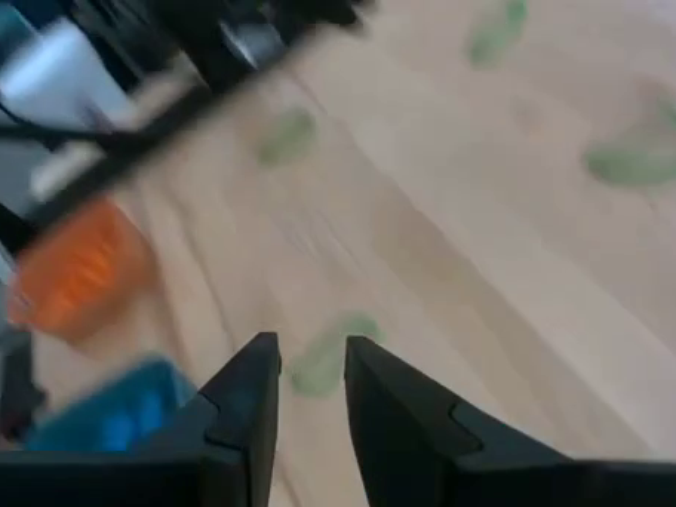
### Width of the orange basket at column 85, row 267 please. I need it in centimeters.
15.5 centimeters.

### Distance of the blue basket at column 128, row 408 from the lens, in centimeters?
37.9 centimeters.

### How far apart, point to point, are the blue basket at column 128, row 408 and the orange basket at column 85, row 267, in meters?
0.201 meters.

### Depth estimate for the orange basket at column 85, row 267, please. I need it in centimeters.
52.1 centimeters.

